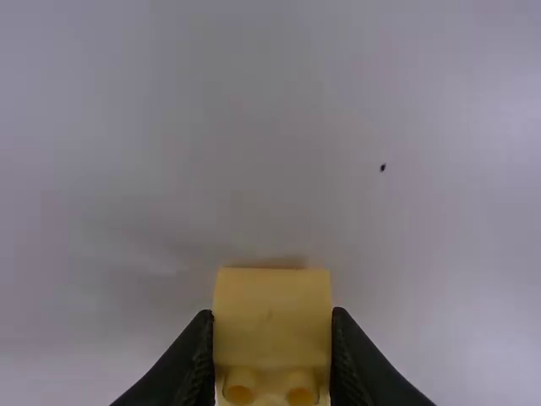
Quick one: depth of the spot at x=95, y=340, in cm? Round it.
11 centimetres
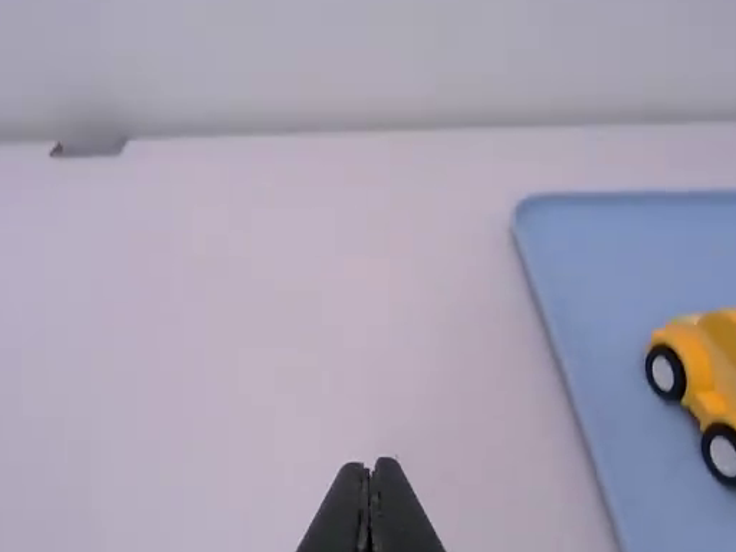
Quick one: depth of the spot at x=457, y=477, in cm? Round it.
26 centimetres
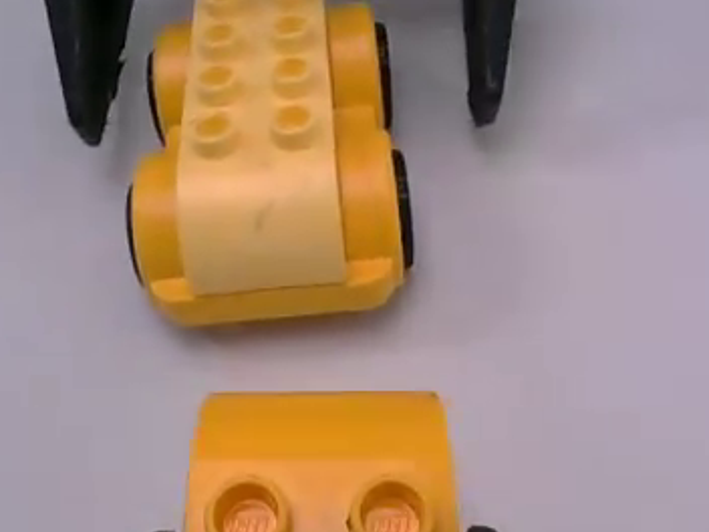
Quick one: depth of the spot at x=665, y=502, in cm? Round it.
15 centimetres
